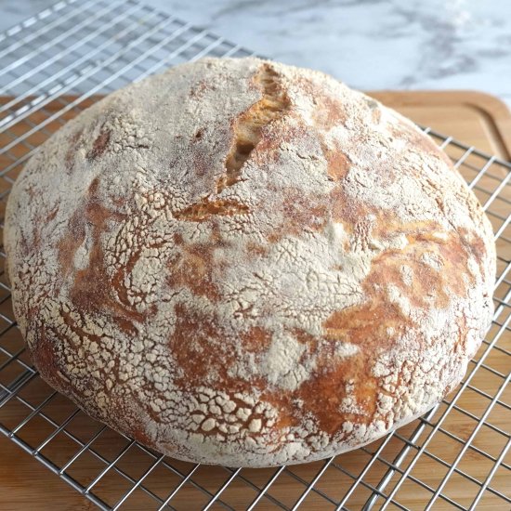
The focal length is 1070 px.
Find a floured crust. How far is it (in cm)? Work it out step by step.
Location: (246, 263)
Opposite edges: (5, 237), (491, 289)
Size in pixels = √((491 − 5)² + (289 − 237)²) = 489 px
Actual size ≈ 23.5 cm
Depth = focal length × actual size ÷ size in pixels = 1070 × 23.5 ÷ 489 = 51.4 cm
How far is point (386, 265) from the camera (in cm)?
51.0
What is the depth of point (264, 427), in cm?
48.7
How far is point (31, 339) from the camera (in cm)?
53.1
